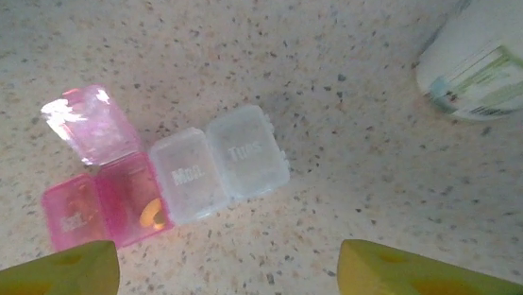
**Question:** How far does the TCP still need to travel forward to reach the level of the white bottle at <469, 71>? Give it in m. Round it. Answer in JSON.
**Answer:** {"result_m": 0.07}

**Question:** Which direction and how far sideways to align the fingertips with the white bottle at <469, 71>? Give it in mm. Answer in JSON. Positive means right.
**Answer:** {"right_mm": 93}

